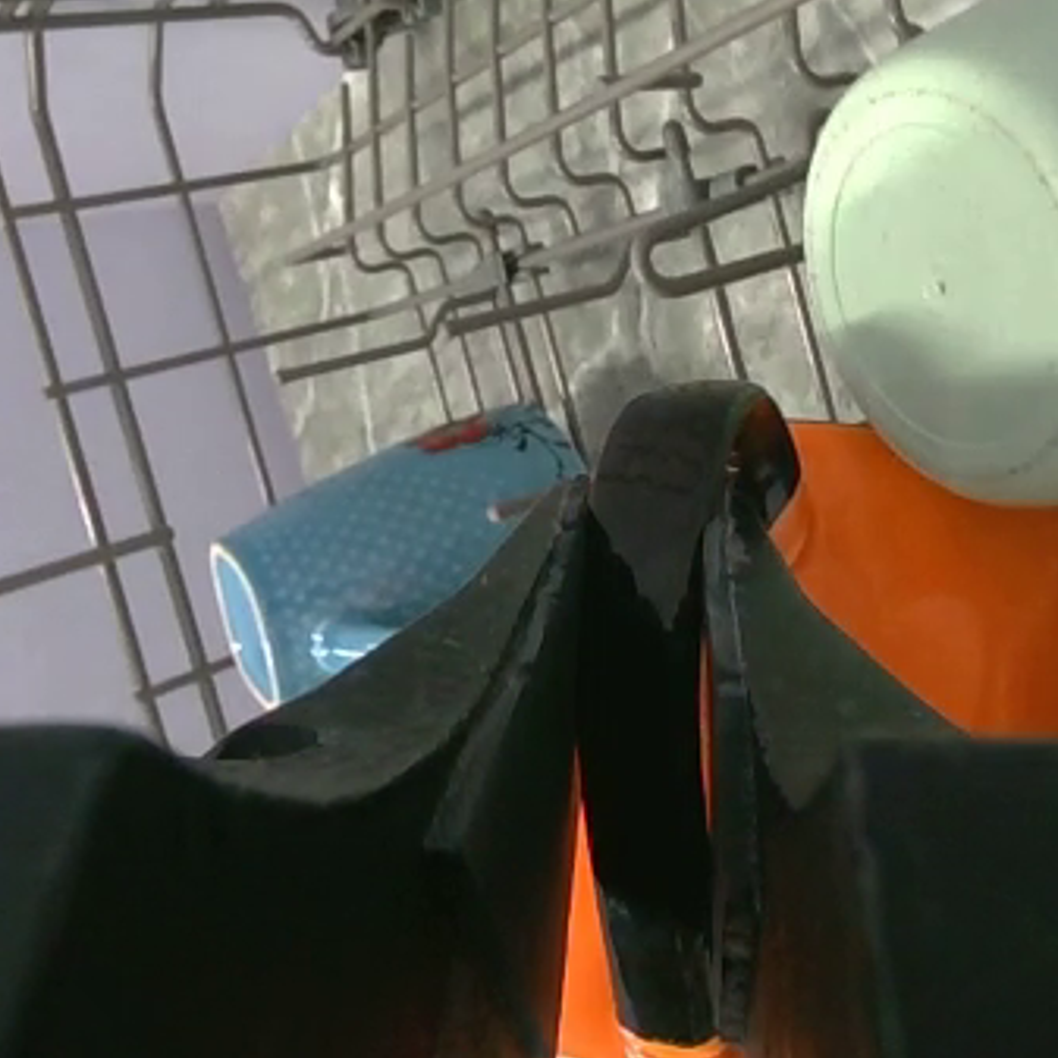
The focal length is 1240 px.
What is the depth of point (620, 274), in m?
0.401
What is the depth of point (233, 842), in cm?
4.3
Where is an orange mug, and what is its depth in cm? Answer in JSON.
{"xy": [987, 607], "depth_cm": 16.4}
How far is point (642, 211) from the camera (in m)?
0.393
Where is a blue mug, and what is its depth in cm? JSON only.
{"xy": [394, 532], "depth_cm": 35.6}
